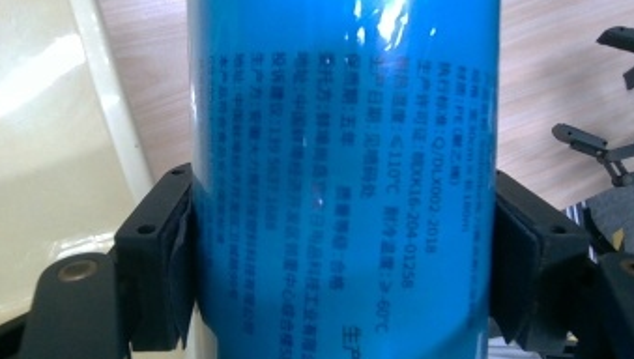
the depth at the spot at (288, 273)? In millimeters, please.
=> ~66 millimetres.
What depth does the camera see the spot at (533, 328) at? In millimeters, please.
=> ~76 millimetres.
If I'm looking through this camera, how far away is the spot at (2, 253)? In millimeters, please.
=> ~276 millimetres.
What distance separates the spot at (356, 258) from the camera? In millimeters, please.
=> ~65 millimetres.
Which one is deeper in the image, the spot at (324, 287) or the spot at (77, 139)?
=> The spot at (77, 139).
